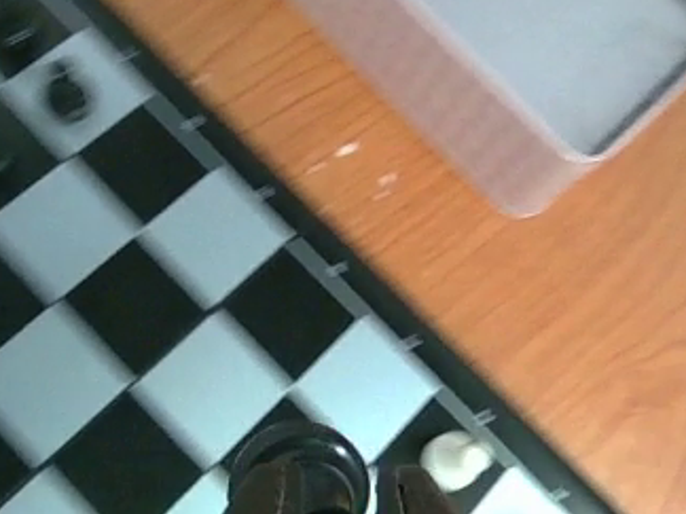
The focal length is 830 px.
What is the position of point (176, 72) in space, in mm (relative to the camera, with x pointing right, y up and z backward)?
(-54, 60, -264)

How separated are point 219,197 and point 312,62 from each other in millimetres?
69

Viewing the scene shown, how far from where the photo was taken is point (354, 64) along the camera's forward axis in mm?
295

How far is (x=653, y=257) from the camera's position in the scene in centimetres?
30.2

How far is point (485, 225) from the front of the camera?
29.0 centimetres

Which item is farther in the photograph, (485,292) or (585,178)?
(585,178)

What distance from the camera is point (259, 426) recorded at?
0.239 metres

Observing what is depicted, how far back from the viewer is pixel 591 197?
303 mm

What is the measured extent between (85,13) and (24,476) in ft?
0.470

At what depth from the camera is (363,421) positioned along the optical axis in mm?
246

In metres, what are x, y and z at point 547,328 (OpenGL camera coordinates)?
(0.069, -0.024, -0.285)

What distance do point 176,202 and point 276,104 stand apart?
0.056 metres

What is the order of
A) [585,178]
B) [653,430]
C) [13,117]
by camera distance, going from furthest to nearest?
[585,178], [653,430], [13,117]

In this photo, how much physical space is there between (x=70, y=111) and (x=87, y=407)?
0.292ft

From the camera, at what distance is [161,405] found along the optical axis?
9.23 inches

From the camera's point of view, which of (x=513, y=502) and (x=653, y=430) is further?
(x=653, y=430)

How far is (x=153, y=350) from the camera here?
0.781 ft

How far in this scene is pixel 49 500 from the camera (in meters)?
0.222

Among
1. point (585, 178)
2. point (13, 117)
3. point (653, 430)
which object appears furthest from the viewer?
point (585, 178)

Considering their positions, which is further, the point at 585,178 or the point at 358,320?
the point at 585,178

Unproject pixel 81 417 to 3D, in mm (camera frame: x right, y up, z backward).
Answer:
(-72, -44, -229)

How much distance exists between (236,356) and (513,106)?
0.363ft

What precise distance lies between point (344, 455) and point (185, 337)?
14.0 centimetres
